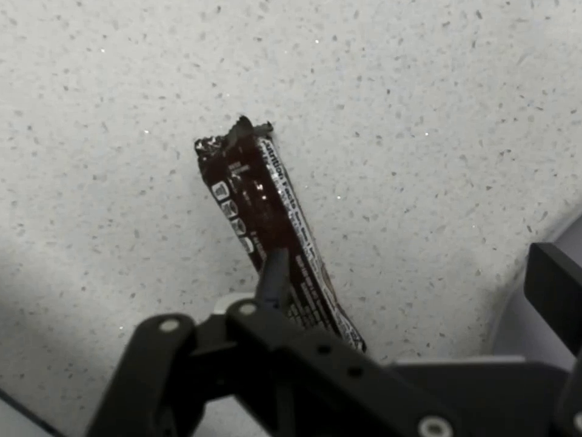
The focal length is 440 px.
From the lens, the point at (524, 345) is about 21.3 cm away.
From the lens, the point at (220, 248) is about 22.2 cm away.
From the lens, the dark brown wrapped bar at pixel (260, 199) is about 19.1 cm away.
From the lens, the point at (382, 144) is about 20.0 cm away.
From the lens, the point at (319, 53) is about 19.3 cm away.
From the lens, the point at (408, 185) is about 20.3 cm away.
